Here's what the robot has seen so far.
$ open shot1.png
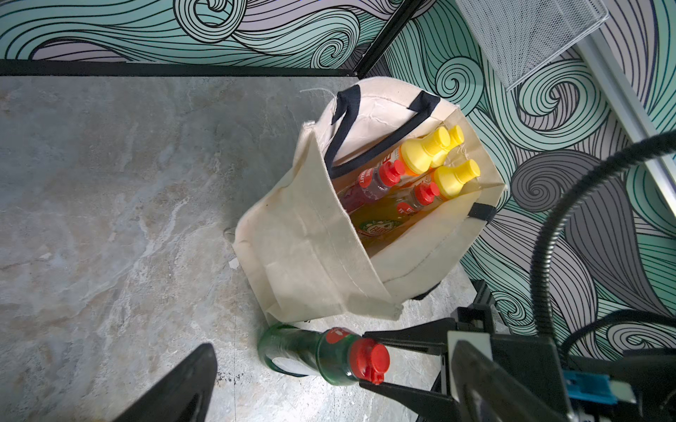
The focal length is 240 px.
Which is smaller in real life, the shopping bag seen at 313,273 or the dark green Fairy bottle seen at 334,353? dark green Fairy bottle
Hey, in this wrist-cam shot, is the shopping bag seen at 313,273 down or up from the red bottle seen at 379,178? down
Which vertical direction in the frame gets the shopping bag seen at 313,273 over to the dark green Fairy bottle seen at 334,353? down
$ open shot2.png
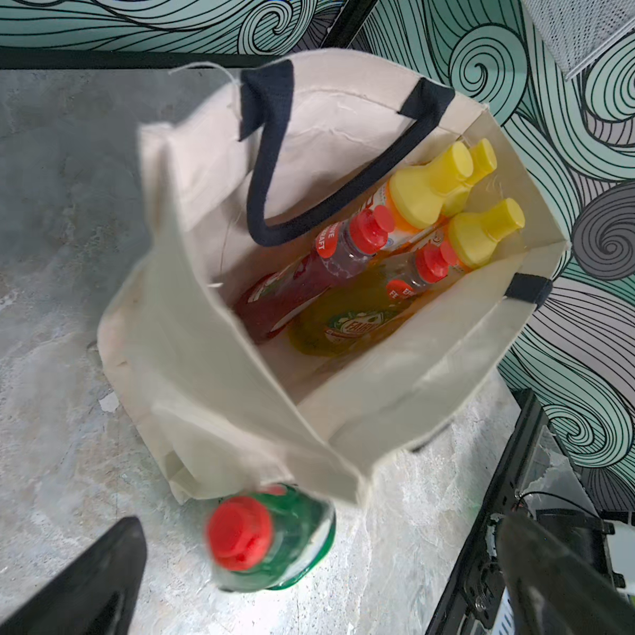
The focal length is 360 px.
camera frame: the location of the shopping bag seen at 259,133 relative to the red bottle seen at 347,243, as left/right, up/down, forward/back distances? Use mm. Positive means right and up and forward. -52, 36, -87
